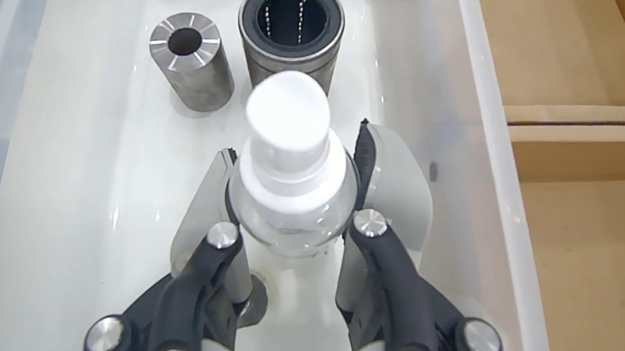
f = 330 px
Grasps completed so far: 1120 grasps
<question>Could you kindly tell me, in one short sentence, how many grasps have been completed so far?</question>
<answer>So far, 1120 grasps have been completed.</answer>
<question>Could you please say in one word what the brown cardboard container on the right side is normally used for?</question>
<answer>Storage</answer>
<question>What's the minimum gripper opening that fits around the metal cylinder at [190, 67] in inches?</question>
<answer>About 1.4 in</answer>
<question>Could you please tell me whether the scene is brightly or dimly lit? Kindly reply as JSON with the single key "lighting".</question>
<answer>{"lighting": "bright"}</answer>
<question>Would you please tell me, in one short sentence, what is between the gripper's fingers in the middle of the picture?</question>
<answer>It is a clear bottle with a white top.</answer>
<question>What's the overall length of the metal cylinder at [190, 67] in inches?</question>
<answer>About 2.3 in</answer>
